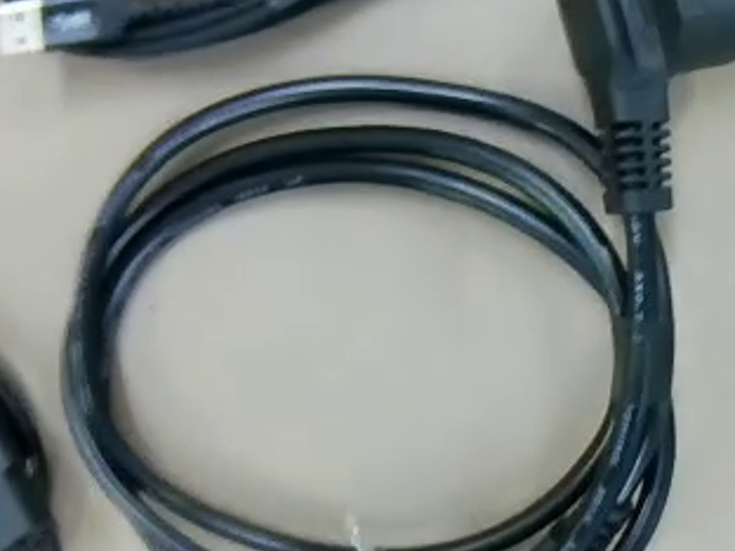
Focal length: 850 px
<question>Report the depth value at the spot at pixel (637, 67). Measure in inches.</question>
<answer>Approximately 6.5 inches.</answer>
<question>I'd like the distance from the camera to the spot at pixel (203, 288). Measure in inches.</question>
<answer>Approximately 9.0 inches.</answer>
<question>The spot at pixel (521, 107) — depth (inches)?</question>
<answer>Approximately 7.8 inches.</answer>
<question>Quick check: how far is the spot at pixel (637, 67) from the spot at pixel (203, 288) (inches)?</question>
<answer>Approximately 4.9 inches.</answer>
